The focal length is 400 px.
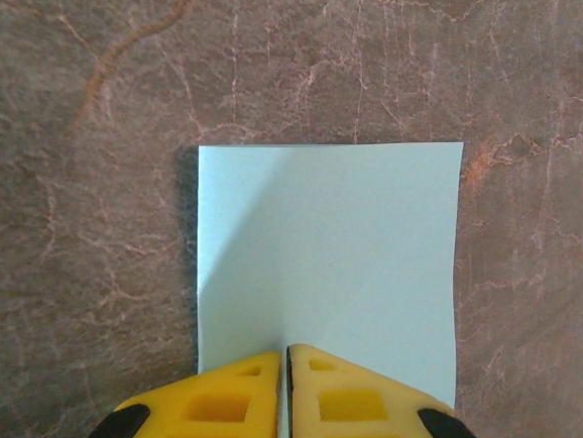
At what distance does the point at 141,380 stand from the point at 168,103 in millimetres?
52

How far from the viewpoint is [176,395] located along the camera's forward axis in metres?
0.068

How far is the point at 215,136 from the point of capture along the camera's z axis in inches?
3.03

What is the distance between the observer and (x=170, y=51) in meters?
0.069

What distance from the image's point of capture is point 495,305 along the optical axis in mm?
164

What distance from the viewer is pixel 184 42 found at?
0.071 meters

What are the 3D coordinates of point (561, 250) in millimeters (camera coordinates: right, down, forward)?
(135, 16, 203)

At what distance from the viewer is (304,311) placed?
0.097m

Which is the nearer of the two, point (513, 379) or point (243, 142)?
point (243, 142)

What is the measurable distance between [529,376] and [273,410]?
0.604 ft

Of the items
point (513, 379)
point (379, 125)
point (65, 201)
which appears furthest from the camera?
point (513, 379)

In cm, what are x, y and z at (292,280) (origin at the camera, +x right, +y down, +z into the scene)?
(0.0, 1.4, 9.4)

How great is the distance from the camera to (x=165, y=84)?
70mm

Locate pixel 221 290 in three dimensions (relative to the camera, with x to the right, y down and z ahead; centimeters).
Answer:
(-1.5, 1.5, 8.2)

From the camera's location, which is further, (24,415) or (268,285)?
(268,285)

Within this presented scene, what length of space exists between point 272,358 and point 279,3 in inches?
2.92

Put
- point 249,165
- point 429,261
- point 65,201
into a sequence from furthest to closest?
1. point 429,261
2. point 249,165
3. point 65,201

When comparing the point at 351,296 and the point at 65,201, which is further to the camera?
the point at 351,296

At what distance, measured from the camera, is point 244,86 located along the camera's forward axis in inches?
3.13

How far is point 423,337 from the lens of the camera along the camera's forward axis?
0.437 ft

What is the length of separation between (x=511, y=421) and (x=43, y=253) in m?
0.216

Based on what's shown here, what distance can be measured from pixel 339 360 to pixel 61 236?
58 millimetres

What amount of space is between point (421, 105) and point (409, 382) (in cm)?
8.8
